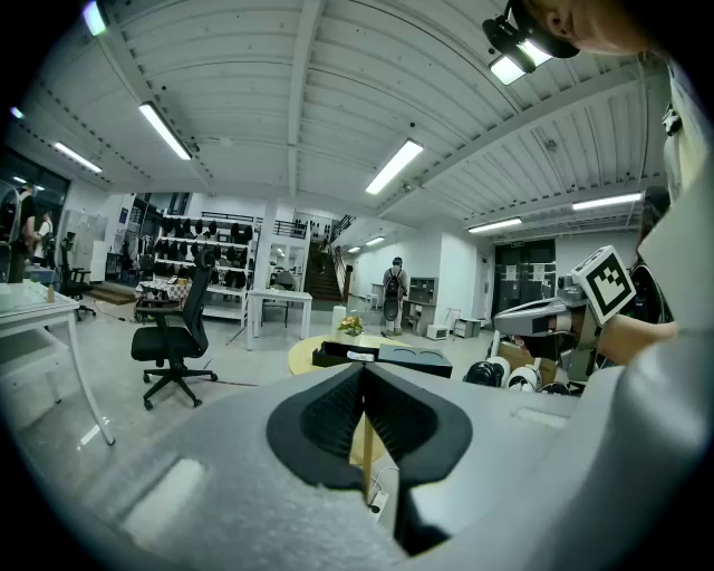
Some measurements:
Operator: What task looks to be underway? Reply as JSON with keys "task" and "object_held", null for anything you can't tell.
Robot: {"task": "someone appears to be operating hand-held grippers near a yellow table, exact goal unclear", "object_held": null}
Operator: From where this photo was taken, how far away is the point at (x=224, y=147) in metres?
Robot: 1.79
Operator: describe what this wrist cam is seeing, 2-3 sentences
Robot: Fisheye view of a large, bright indoor workspace, with dark gripper jaws in the foreground and a yellow table holding a dark box and flowers just beyond them. A black office chair and white tables are on the left, with shelves of dark items and a staircase further back. Several people are around the room, including one close to the camera at the upper right and one standing in the background.
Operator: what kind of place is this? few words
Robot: Large indoor workshop or lab
